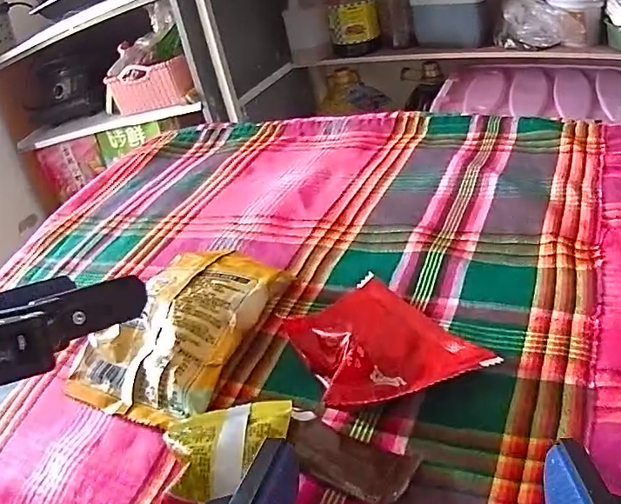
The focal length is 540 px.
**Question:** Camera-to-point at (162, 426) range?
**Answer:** 23.2 centimeters

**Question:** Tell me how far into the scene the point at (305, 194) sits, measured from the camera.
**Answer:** 38.6 centimeters

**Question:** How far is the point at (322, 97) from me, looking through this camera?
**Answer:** 132.2 centimeters

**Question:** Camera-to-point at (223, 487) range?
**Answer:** 17.3 centimeters

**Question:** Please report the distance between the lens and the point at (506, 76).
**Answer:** 105.6 centimeters

